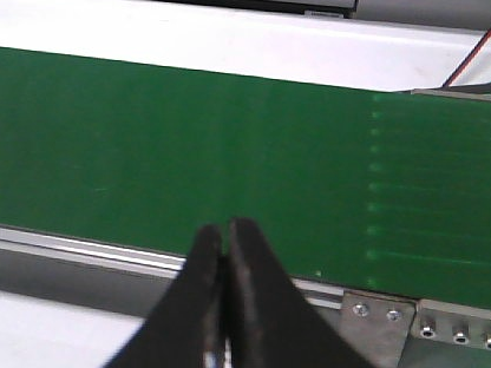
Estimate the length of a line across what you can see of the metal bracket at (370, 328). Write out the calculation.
True span ≈ 3.3 cm
Edges: (340, 323), (406, 336)
Apparent span = √((406 - 340)² + (336 - 323)²) = 67 px
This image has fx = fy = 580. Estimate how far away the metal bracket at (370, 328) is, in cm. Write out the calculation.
Depth = focal length · true span / apparent span = 580 · 3.3 / 67 = 28.6 cm
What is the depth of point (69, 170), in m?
0.34
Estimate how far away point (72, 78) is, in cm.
40.8
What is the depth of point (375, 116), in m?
0.37
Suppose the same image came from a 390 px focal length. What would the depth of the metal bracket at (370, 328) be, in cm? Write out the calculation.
Depth = focal length · true span / apparent span = 390 · 3.3 / 67 = 19.2 cm
